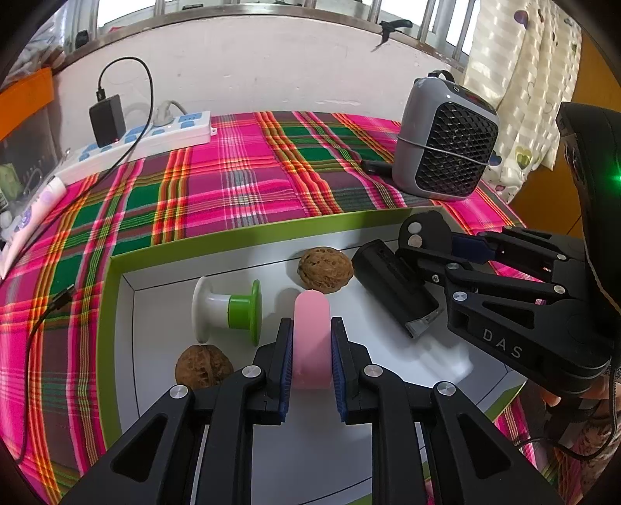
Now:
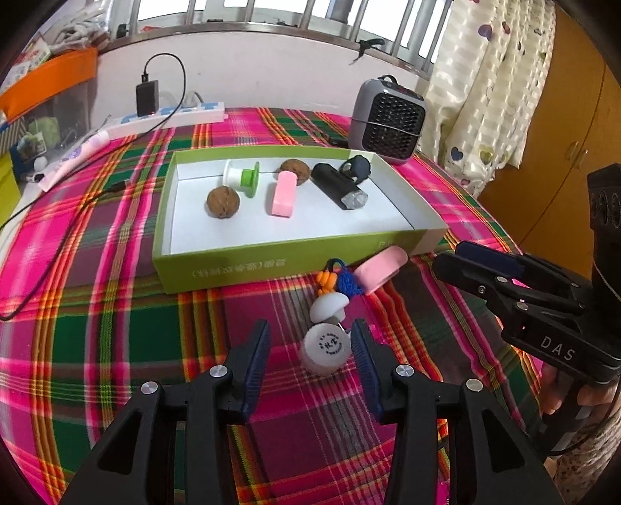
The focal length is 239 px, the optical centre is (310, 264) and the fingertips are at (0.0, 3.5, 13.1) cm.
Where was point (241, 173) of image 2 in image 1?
[227, 303]
